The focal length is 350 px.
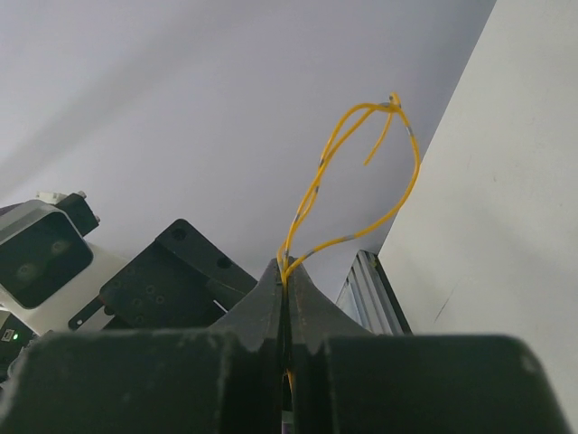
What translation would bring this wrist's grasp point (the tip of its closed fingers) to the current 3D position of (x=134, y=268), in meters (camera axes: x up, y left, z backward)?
(-0.008, 0.085, -0.046)

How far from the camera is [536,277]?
294mm

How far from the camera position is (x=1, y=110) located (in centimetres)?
54.9

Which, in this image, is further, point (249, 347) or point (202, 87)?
point (202, 87)

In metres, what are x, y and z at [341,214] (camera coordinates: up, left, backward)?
(0.013, -0.097, -0.663)

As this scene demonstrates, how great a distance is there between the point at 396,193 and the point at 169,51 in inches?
17.42

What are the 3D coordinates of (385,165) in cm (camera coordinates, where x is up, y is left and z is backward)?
(9.8, -16.7, -61.8)

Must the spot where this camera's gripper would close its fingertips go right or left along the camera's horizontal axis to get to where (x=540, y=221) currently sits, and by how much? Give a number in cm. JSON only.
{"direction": "right", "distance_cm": 21.9}

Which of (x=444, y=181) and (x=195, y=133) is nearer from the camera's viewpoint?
(x=444, y=181)

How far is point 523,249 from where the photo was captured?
1.031ft

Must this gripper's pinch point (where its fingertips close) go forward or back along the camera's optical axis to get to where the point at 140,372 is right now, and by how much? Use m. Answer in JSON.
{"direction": "back", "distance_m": 0.118}

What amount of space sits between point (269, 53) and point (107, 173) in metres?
0.340

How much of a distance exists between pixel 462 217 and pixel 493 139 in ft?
0.303

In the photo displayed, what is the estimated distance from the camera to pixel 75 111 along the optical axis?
21.80 inches

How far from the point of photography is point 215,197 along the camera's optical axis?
63.6 cm

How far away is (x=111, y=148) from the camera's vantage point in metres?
0.585

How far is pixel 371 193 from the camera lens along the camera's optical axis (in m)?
0.643

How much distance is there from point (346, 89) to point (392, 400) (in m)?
0.575

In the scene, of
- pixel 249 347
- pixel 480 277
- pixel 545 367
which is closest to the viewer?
pixel 249 347

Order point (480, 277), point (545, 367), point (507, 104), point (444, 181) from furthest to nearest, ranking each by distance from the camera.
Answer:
point (444, 181)
point (507, 104)
point (480, 277)
point (545, 367)

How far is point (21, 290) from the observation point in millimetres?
175

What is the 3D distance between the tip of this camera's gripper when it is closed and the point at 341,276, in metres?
0.607

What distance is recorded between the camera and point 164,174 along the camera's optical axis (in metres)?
0.612

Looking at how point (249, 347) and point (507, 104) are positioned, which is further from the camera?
point (507, 104)

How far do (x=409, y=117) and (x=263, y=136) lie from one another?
0.800ft

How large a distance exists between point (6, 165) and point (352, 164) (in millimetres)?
591

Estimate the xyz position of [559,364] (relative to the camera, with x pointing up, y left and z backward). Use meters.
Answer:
(-0.105, -0.199, -0.257)
